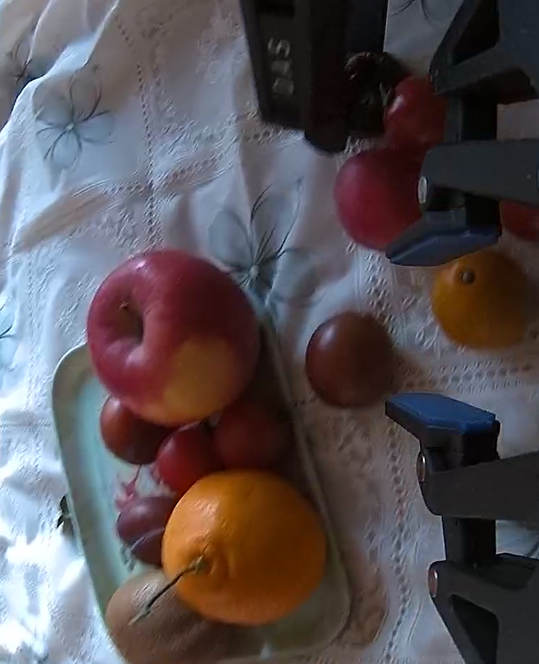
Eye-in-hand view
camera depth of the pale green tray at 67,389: 30 cm
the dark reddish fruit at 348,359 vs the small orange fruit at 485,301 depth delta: 3 cm
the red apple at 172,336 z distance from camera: 20 cm
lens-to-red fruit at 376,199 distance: 19 cm
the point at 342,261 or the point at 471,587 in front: The point at 471,587
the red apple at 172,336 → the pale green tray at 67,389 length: 14 cm
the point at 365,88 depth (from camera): 20 cm
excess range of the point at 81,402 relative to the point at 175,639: 10 cm
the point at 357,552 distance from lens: 22 cm
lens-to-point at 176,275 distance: 21 cm
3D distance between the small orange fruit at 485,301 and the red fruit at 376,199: 6 cm
